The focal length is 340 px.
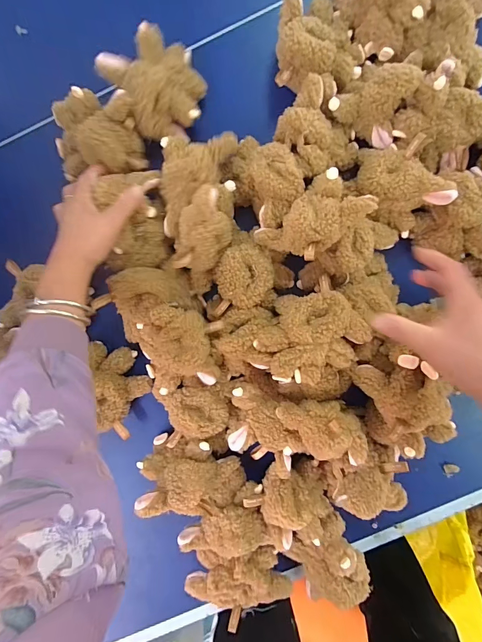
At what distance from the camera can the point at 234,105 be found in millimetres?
486

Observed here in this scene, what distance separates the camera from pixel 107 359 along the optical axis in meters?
0.481

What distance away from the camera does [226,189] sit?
1.399 feet

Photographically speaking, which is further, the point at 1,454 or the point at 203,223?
the point at 203,223

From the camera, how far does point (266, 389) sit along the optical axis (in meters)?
0.459

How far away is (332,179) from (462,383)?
0.251 metres

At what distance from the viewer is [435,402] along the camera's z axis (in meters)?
0.393

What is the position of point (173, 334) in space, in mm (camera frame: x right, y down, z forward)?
(-85, 17, 434)

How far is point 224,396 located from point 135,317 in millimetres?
160

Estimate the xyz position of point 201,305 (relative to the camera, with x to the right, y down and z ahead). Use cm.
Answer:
(-5.5, -2.2, 48.1)

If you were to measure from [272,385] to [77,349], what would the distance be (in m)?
0.245

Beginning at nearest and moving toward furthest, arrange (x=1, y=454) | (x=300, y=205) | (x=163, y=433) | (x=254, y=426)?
(x=1, y=454), (x=300, y=205), (x=254, y=426), (x=163, y=433)

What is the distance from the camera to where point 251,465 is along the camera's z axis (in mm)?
476

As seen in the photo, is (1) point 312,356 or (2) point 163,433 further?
(2) point 163,433

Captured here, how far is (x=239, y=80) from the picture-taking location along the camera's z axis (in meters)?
0.470

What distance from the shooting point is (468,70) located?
0.442 meters

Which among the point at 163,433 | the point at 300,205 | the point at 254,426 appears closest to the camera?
the point at 300,205

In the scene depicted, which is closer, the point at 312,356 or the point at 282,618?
the point at 312,356

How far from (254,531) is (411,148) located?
0.522 metres

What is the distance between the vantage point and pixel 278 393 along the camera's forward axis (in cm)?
46.5

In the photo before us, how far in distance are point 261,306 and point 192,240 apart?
12.4 centimetres

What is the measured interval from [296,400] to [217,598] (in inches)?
11.26

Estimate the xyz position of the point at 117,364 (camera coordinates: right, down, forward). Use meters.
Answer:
(-0.170, 0.060, 0.474)
